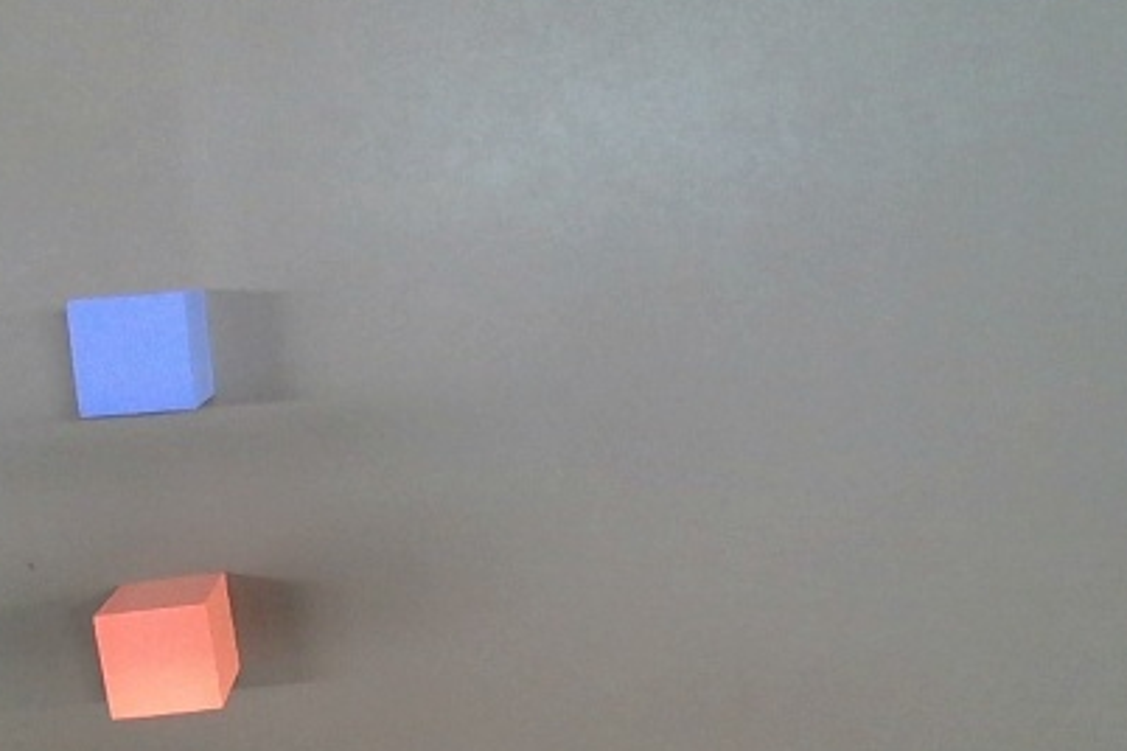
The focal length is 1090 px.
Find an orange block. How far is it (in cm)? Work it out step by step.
Pixel: (166, 640)
Endpoints: (101, 656), (235, 637)
Apparent size = sqrt((235 - 101)^2 + (656 - 637)^2) = 135 px
Actual size ≈ 7.2 cm
Depth = focal length * actual size / apparent size = 1090 * 7.2 / 135 = 58.1 cm
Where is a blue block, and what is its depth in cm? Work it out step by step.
Pixel: (141, 354)
Endpoints: (74, 360), (208, 347)
Apparent size = sqrt((208 - 74)^2 + (360 - 347)^2) = 135 px
Actual size ≈ 6.8 cm
Depth = focal length * actual size / apparent size = 1090 * 6.8 / 135 = 54.9 cm
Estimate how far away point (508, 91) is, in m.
0.575
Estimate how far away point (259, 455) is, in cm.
61.8
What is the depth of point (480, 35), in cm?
56.9
